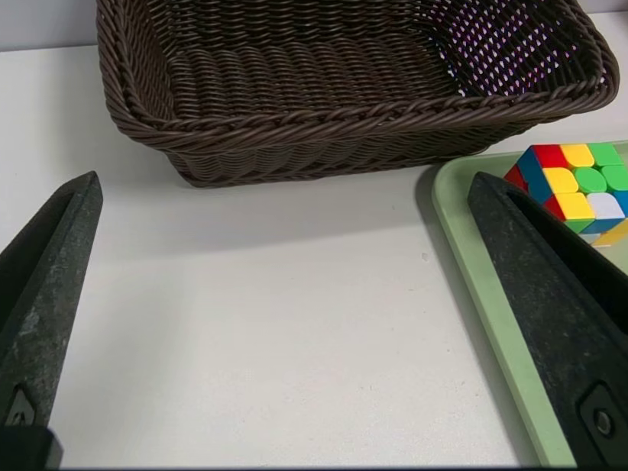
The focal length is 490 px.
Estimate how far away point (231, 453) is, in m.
0.259
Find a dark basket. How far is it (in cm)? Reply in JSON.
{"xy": [352, 44], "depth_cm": 41.9}
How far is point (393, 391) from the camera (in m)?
0.279
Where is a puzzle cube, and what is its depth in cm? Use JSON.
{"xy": [582, 189], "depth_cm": 28.9}
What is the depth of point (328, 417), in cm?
27.1
